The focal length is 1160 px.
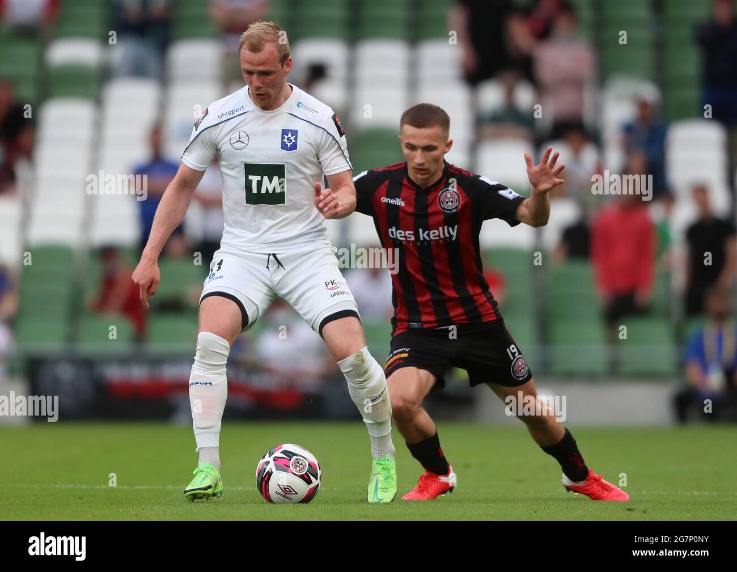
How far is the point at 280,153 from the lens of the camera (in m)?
6.64

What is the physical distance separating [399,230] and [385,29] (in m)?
14.0

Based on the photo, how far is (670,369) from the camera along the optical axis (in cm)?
1562

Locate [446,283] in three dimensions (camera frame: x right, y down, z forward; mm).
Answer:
(479, -14, 7109)

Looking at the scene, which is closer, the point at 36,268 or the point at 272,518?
the point at 272,518

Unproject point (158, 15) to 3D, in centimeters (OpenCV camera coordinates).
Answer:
(-359, -463, 1978)

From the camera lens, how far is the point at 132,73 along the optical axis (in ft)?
65.0

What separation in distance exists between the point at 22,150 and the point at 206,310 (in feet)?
42.4

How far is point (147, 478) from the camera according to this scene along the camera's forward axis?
8.48 meters

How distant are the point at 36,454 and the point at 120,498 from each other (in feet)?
14.1

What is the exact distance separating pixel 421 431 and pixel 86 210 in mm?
12627

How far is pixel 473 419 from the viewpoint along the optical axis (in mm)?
15562

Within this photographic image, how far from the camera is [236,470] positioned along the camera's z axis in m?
9.14

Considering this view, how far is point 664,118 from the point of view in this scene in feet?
62.5

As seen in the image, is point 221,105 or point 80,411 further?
point 80,411

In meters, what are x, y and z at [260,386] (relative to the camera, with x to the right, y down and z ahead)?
(-1.43, 1.33, 15.30)

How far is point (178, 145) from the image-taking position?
18125 mm

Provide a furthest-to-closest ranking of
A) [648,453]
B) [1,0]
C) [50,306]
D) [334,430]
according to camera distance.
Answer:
[1,0]
[50,306]
[334,430]
[648,453]

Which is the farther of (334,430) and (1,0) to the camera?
(1,0)

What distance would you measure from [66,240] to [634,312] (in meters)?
8.60

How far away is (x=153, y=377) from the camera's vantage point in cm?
1527

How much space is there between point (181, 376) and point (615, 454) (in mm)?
6360
